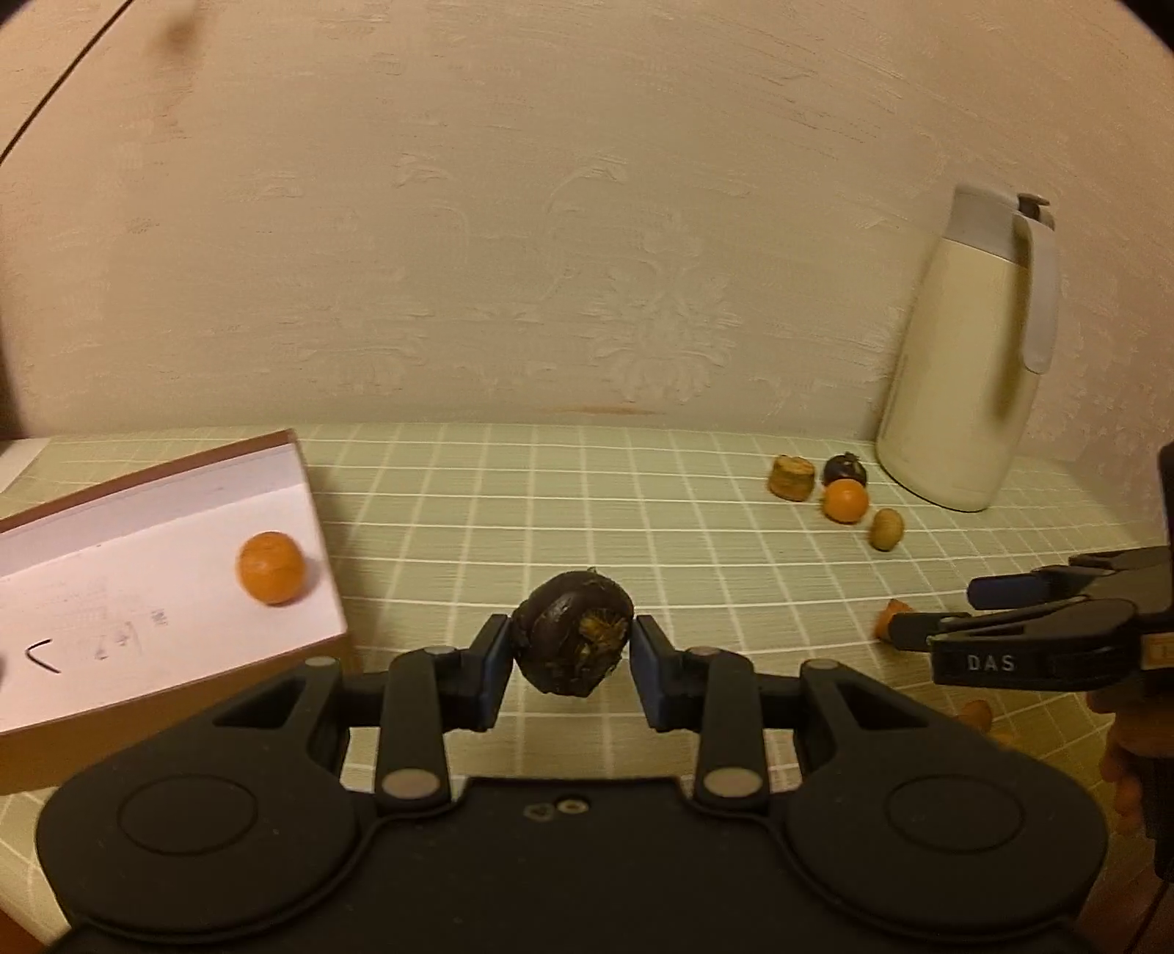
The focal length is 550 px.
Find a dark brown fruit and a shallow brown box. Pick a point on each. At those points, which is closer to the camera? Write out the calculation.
Dark brown fruit: pixel (573, 632), depth ≈ 13.5 cm
Shallow brown box: pixel (177, 529), depth ≈ 30.6 cm
Comparison: 13.5 < 30.6
Closer to the camera: dark brown fruit
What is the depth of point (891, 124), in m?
0.33
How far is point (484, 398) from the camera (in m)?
0.46
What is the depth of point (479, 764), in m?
0.20
